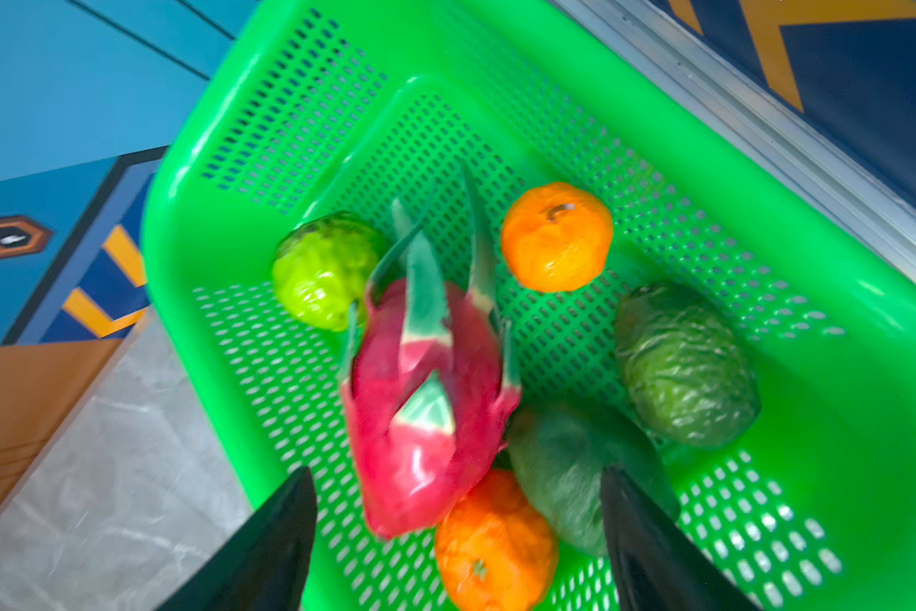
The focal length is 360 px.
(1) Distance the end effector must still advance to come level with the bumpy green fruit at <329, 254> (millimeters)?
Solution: 139
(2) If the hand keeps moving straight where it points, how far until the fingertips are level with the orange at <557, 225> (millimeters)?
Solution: 120
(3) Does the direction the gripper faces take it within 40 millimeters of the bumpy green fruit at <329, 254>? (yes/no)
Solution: No
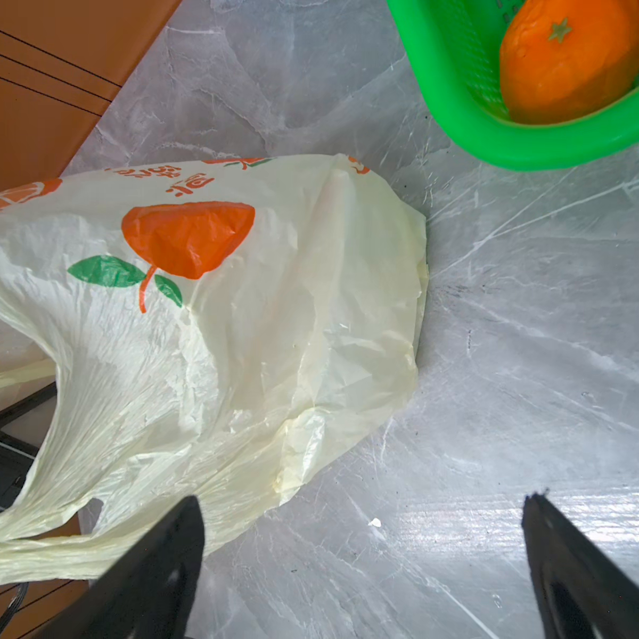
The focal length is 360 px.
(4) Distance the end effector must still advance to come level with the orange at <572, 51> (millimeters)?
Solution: 146
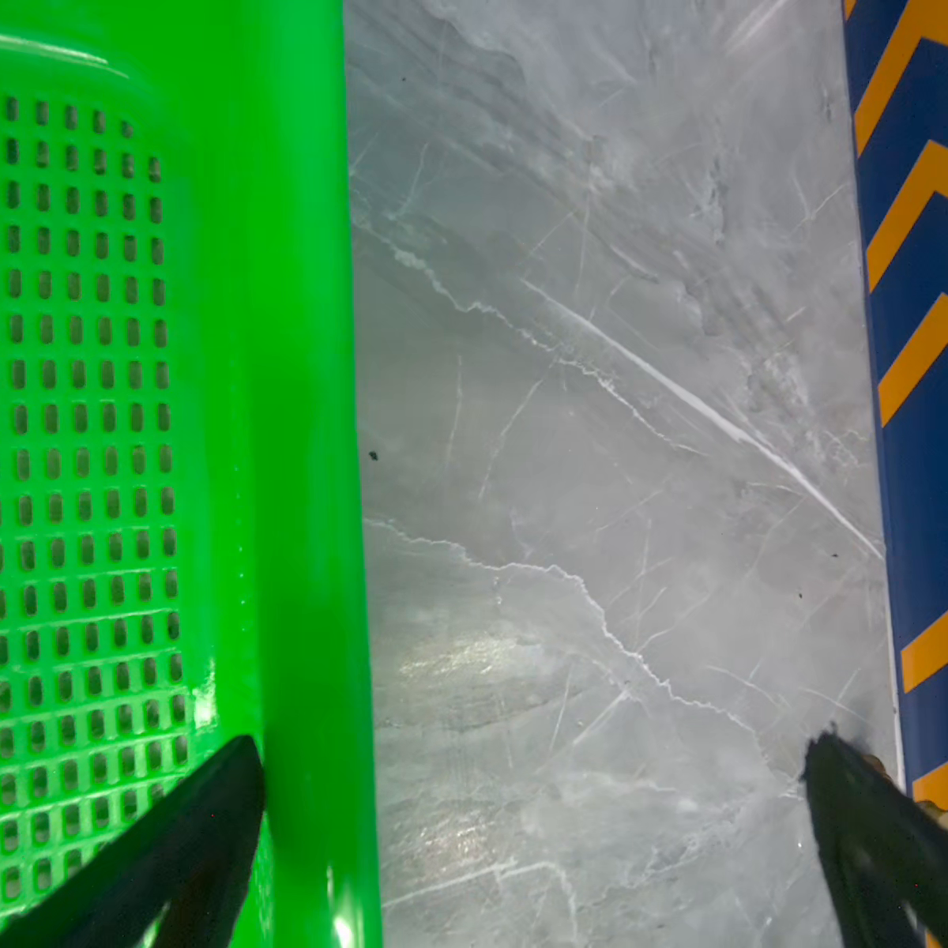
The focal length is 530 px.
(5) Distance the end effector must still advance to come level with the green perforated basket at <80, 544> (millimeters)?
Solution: 66
